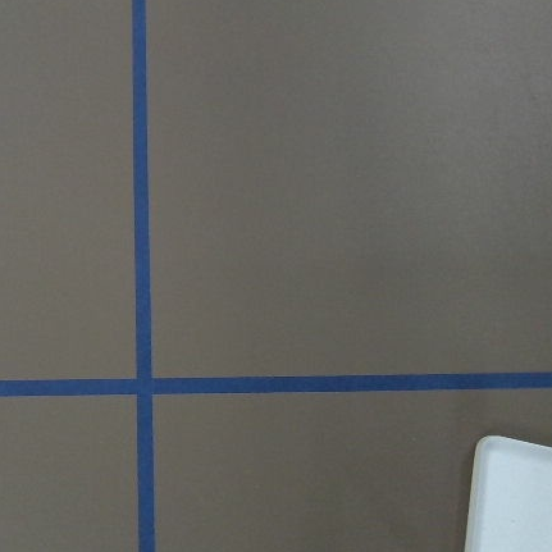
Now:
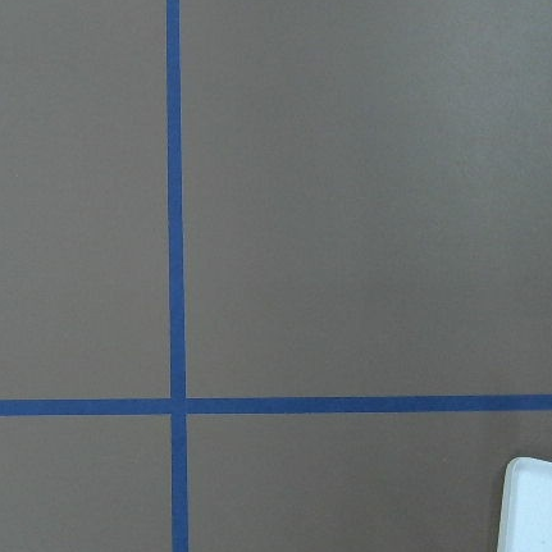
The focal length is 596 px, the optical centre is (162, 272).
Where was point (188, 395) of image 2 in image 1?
[155, 374]
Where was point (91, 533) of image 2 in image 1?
[55, 515]
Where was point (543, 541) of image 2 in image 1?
[512, 519]
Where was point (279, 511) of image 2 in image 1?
[246, 492]
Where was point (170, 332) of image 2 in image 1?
[137, 311]
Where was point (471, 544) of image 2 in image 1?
[440, 524]
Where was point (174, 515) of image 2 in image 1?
[139, 496]
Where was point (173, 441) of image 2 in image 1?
[139, 422]
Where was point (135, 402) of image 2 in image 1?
[100, 383]
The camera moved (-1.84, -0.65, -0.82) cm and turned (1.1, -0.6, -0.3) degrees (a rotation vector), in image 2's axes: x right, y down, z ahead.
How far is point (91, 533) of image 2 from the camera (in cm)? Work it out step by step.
Match in image 1: (55, 515)
Lens distortion: small
Without the rotation = (55, 515) rotated by (-1.1, 0.6, 0.3) degrees = (59, 527)
Parallax in x = 59 - 91 = -32 px
Pixels from centre = 59 - 162 = -103 px
Depth = (focal length * move right - pixels from centre * move ahead) / parallax = (596 * (-1.84) - (-103) * (-0.82)) / (-32) = (-1096.64 - 84.46) / (-32) = -1181.1 / (-32) = 36.9 cm
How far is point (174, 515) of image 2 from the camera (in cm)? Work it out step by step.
Match in image 1: (139, 496)
Lens distortion: small
Without the rotation = (139, 496) rotated by (-1.1, 0.6, 0.3) degrees = (144, 509)
Parallax in x = 144 - 174 = -30 px
Pixels from centre = 144 - 162 = -18 px
Depth = (focal length * move right - pixels from centre * move ahead) / parallax = (596 * (-1.84) - (-18) * (-0.82)) / (-30) = (-1096.64 - 14.76) / (-30) = -1111.4 / (-30) = 37.0 cm
